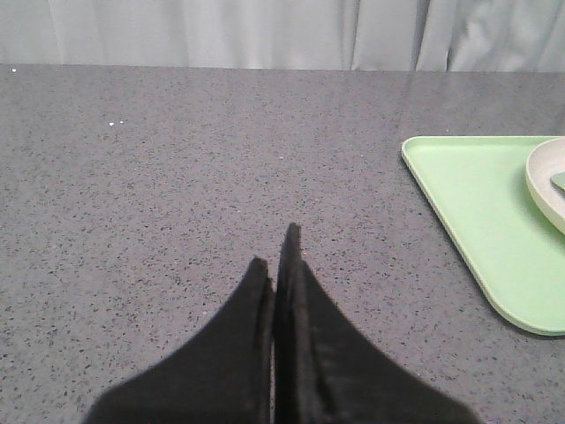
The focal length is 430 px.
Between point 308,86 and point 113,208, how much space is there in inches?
14.32

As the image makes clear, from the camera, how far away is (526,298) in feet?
1.128

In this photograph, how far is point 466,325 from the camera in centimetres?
32.0

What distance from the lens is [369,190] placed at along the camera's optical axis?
0.448 m

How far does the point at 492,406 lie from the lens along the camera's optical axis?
27.2 centimetres

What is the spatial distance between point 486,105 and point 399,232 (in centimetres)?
34.7

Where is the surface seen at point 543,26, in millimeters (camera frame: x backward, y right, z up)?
(-692, 413, 262)

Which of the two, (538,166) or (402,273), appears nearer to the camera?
(402,273)

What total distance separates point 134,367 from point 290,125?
351 millimetres

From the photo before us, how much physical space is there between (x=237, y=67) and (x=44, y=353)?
51.6 cm

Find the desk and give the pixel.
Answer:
(177,159)

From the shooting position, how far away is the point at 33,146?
1.559 feet

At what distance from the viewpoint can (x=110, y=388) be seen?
10.34 inches

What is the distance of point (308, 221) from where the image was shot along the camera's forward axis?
0.402 metres

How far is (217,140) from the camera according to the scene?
0.509 meters

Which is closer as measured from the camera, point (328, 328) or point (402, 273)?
point (328, 328)

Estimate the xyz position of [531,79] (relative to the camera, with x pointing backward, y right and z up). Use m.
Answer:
(-0.734, 0.418, 0.190)

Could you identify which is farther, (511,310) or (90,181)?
(90,181)
